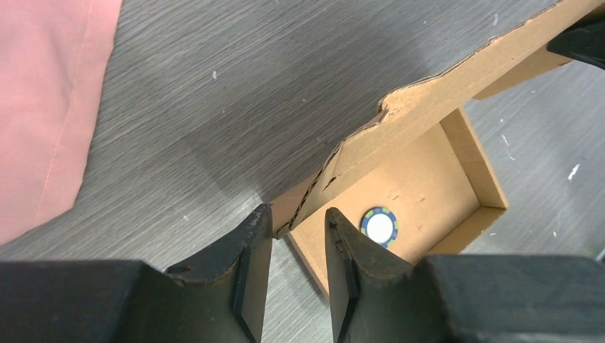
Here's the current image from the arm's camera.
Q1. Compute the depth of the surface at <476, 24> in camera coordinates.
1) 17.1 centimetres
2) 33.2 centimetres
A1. 2) 33.2 centimetres

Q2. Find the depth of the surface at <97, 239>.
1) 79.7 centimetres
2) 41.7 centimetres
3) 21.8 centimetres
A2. 3) 21.8 centimetres

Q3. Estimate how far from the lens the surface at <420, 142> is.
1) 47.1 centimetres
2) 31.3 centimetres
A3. 2) 31.3 centimetres

